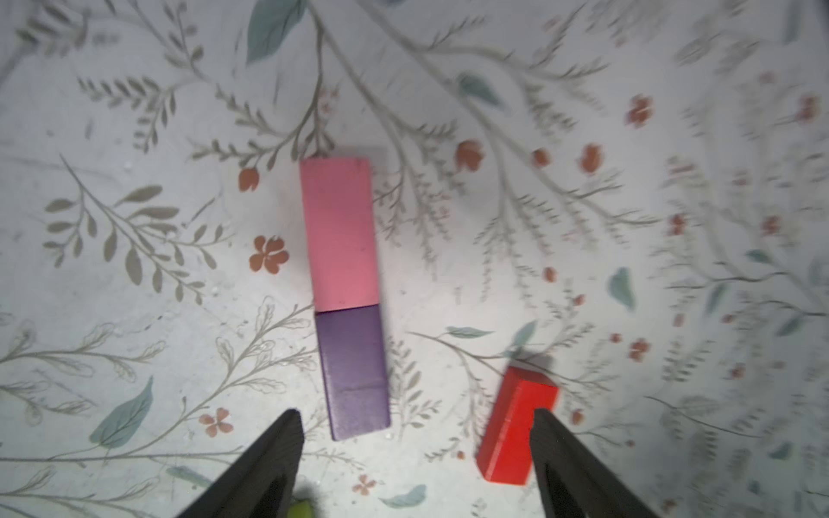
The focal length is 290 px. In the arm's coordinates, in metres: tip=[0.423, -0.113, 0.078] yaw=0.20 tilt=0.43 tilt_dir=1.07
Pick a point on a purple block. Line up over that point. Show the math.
Purple block: pixel (354, 371)
Spot straight below the gripper: (388, 359)
Error right in the image ≈ -0.015 m
Error up in the image ≈ -0.004 m
Image right, in the arm's axes = (cos(yaw), sin(yaw)) = (cos(0.20), sin(0.20)) = (0.980, 0.199)
Image up, in the arm's axes = (-sin(yaw), cos(yaw)) = (-0.199, 0.980)
Move = error right × image right + error up × image up = -0.015 × (0.980, 0.199) + (-0.004) × (-0.199, 0.980) = (-0.014, -0.007) m
Goal = tip + move = (0.423, -0.113) + (-0.014, -0.007) = (0.409, -0.120) m
Distance to move = √((-0.014)² + (-0.007)²) = 0.016 m
Already lined up (within 0.02 m)? 0.016 < 0.02, so yes
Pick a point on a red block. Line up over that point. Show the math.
Red block: pixel (512, 425)
Spot straight below the gripper: (388, 359)
Error right in the image ≈ 0.069 m
Error up in the image ≈ -0.046 m
Image right, in the arm's axes = (cos(yaw), sin(yaw)) = (cos(0.20), sin(0.20)) = (0.980, 0.199)
Image up, in the arm's axes = (-sin(yaw), cos(yaw)) = (-0.199, 0.980)
Move = error right × image right + error up × image up = 0.069 × (0.980, 0.199) + (-0.046) × (-0.199, 0.980) = (0.077, -0.031) m
Goal = tip + move = (0.423, -0.113) + (0.077, -0.031) = (0.500, -0.144) m
Distance to move = √(0.077² + (-0.031)²) = 0.083 m
Already lined up (within 0.02 m)? 0.083 ≥ 0.02, so no
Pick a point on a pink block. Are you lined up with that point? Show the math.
Pink block: pixel (338, 233)
Spot straight below the gripper: (388, 359)
Error right in the image ≈ -0.020 m
Error up in the image ≈ 0.056 m
Image right, in the arm's axes = (cos(yaw), sin(yaw)) = (cos(0.20), sin(0.20)) = (0.980, 0.199)
Image up, in the arm's axes = (-sin(yaw), cos(yaw)) = (-0.199, 0.980)
Move = error right × image right + error up × image up = -0.020 × (0.980, 0.199) + 0.056 × (-0.199, 0.980) = (-0.031, 0.051) m
Goal = tip + move = (0.423, -0.113) + (-0.031, 0.051) = (0.392, -0.062) m
Distance to move = √((-0.031)² + 0.051²) = 0.060 m
Lined up (within 0.02 m)? 0.060 ≥ 0.02, so no
